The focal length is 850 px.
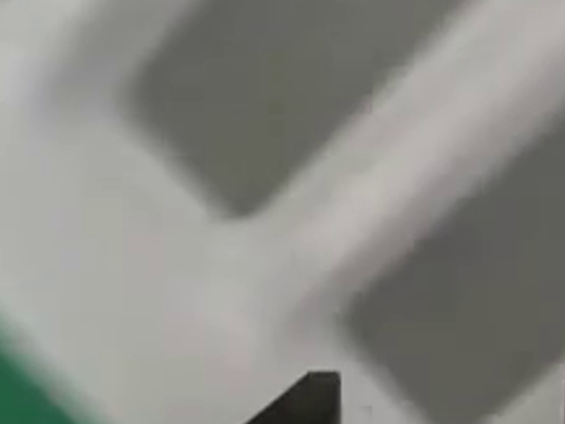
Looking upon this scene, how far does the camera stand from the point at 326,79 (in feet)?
0.48

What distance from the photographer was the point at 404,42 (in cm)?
14.2

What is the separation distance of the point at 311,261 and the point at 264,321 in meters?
0.01

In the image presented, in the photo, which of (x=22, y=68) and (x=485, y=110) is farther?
(x=22, y=68)

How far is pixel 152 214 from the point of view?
166 mm

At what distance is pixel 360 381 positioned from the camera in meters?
0.16

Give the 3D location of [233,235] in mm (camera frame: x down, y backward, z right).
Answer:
(5, -162, -9)

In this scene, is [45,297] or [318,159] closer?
[318,159]

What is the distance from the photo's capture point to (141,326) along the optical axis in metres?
0.17

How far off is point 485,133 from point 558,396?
50 millimetres

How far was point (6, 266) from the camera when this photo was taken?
0.589 feet

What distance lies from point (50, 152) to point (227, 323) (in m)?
0.05

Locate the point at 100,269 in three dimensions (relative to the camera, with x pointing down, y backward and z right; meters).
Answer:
(0.012, -0.173, -0.036)

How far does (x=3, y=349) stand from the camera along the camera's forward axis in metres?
0.19

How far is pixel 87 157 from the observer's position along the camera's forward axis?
0.551 ft

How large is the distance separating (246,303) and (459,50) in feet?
0.20

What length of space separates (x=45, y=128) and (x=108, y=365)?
0.05m

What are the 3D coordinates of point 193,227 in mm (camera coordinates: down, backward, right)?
(3, -162, -16)

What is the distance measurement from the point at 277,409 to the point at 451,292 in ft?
0.23

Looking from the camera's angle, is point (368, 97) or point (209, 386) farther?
point (209, 386)

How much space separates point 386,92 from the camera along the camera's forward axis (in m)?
0.14
